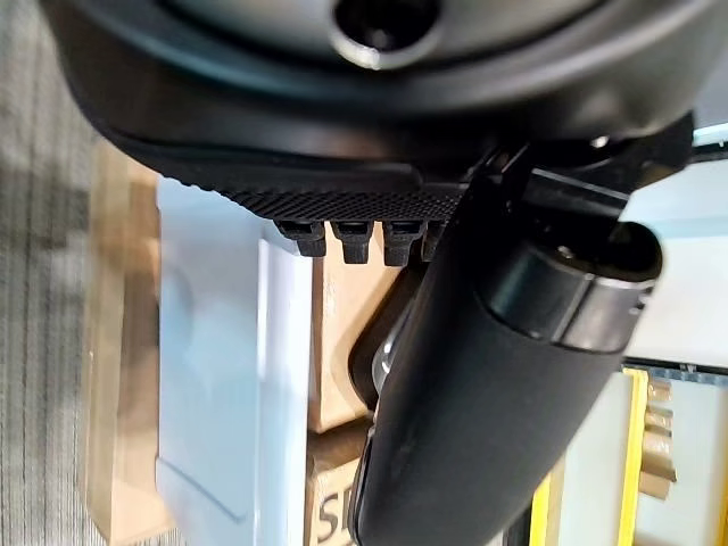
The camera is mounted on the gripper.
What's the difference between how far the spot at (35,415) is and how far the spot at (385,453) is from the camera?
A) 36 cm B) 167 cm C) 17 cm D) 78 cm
A
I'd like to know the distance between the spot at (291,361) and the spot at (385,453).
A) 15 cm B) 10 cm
A
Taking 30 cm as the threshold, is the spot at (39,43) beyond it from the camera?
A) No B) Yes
B
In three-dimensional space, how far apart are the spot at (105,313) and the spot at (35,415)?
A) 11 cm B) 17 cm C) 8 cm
B
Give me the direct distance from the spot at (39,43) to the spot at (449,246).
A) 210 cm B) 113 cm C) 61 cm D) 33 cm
C
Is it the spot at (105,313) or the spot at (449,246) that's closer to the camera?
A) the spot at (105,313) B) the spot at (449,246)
B
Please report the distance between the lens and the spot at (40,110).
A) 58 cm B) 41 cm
B
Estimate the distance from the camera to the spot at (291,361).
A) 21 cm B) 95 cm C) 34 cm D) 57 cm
A
